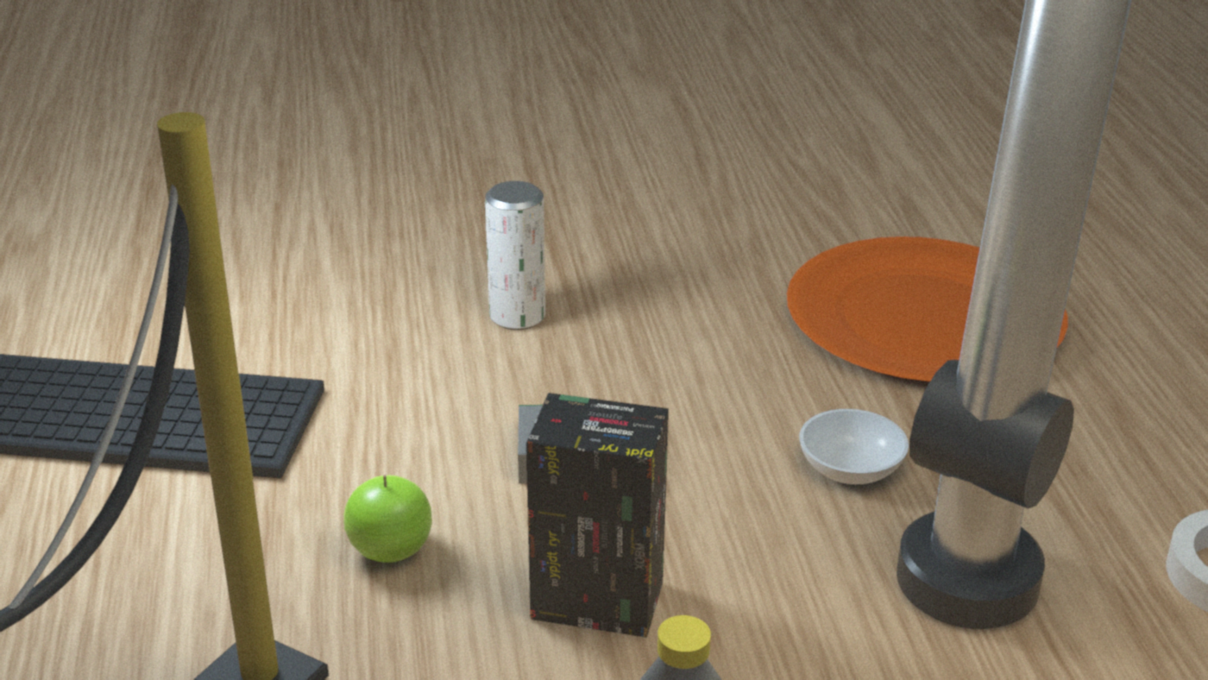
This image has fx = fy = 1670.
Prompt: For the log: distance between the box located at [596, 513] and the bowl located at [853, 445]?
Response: 1.1 ft

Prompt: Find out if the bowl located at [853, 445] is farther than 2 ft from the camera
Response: yes

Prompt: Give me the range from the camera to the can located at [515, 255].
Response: 5.0 ft

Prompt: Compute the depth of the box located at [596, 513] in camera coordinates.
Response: 3.8 ft

